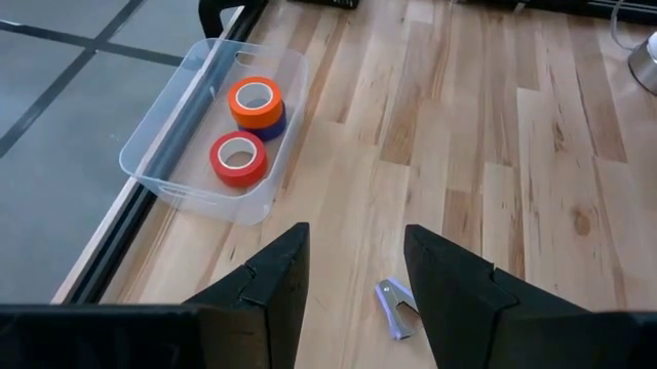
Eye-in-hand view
how much to nudge the hand left or right for the red roll at column 238, row 159
Reply in plain English. Answer: The arm's lateral step to align the jaws with the red roll at column 238, row 159 is 12.1 cm left.
Estimate the distance from the fingertips to the silvery remover at column 398, row 306. Reply in plain English. Answer: The separation between the fingertips and the silvery remover at column 398, row 306 measures 23.5 cm.
How far ahead of the fingertips is the red roll at column 238, row 159, measured along the gripper's pointing direction? Reply in plain English. Answer: Ignoring sideways offset, the red roll at column 238, row 159 is ahead of the fingertips along the gripper's pointing direction by 28.7 cm.
